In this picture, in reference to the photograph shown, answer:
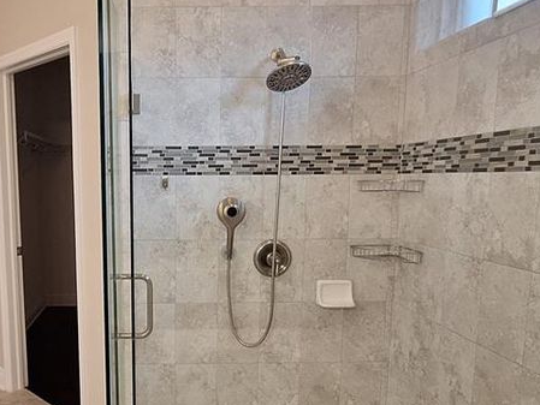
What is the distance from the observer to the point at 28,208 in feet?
13.0

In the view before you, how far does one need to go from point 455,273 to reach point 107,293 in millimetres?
1340

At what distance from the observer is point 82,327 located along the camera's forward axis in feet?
7.16

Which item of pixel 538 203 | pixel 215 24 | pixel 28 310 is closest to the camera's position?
pixel 538 203

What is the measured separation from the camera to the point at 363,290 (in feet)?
7.33

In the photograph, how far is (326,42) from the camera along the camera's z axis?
7.02ft

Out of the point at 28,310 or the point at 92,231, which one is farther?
the point at 28,310

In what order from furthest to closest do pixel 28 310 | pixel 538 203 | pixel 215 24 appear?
pixel 28 310, pixel 215 24, pixel 538 203

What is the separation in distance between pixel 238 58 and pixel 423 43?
733 millimetres

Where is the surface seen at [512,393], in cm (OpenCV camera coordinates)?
(75, 64, 171)

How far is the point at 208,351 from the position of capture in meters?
2.08

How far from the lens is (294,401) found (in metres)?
2.18

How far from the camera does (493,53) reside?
1.87 metres

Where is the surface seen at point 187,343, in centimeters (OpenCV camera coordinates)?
(-39, 65, 205)

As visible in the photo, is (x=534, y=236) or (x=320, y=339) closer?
(x=534, y=236)

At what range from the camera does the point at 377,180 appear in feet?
7.30

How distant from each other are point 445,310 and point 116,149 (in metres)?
1.41

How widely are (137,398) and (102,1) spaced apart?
1.48 m

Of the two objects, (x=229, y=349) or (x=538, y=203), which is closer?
(x=538, y=203)

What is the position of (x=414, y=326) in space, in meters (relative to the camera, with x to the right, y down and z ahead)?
(0.58, 0.54, 2.16)

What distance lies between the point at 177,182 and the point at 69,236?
3147 millimetres

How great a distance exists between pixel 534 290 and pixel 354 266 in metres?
0.71

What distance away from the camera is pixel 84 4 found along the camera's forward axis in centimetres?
207
